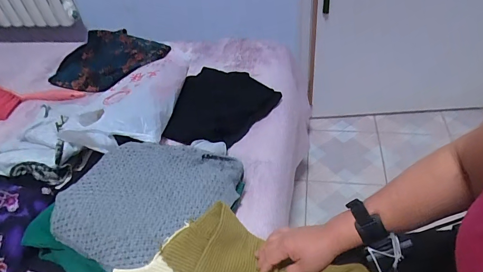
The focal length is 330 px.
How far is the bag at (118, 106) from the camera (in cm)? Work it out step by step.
Opposite edges: (62, 140), (188, 56)
Real span ~ 37.8 cm
Span in pixels = sqrt((188 - 62)**2 + (140 - 56)**2) = 151 px
Distance from the camera = focal length * real span / span in pixels = 330 * 37.8 / 151 = 82.6 cm
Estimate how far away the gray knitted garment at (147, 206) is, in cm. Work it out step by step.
Opposite edges: (78, 253), (226, 155)
Real span ~ 32.1 cm
Span in pixels = sqrt((226 - 78)**2 + (253 - 155)**2) = 178 px
Distance from the camera = focal length * real span / span in pixels = 330 * 32.1 / 178 = 59.5 cm
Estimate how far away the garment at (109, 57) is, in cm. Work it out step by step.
Opposite edges: (48, 81), (170, 48)
Real span ~ 43.3 cm
Span in pixels = sqrt((170 - 48)**2 + (81 - 48)**2) = 126 px
Distance from the camera = focal length * real span / span in pixels = 330 * 43.3 / 126 = 113.4 cm
